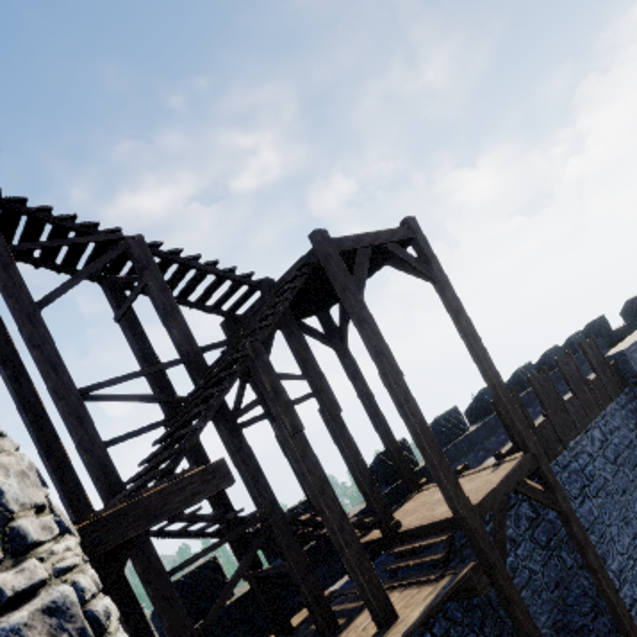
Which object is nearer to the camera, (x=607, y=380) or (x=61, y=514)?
(x=61, y=514)

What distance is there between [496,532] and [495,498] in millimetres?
650

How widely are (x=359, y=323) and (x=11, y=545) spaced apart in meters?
7.41

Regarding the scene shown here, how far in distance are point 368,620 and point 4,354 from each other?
7874 mm

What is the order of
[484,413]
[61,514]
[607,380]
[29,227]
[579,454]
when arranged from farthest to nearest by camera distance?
[484,413]
[607,380]
[579,454]
[29,227]
[61,514]

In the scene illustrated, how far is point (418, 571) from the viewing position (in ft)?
34.6

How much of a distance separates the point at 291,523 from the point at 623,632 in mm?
7747

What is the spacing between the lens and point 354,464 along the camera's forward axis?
11.7 metres

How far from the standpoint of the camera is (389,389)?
1054cm

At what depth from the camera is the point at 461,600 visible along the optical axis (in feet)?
32.1

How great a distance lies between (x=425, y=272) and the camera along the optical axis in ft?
41.9

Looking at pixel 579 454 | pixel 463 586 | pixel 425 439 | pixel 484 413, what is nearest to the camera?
pixel 463 586

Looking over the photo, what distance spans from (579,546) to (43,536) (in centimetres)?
1111

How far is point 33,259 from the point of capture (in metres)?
11.7

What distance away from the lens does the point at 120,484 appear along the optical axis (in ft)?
29.7

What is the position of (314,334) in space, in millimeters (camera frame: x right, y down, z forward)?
(-10, 497, 15387)

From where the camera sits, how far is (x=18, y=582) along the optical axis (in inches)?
158

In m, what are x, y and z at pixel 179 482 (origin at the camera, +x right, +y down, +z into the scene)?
(-1.52, 1.86, 6.45)

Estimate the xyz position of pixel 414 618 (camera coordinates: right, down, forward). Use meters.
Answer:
(1.52, 4.68, 8.39)

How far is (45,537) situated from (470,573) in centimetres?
701

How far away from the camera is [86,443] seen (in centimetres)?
907

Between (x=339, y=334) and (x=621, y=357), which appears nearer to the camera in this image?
(x=339, y=334)

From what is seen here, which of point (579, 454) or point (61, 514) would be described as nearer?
point (61, 514)
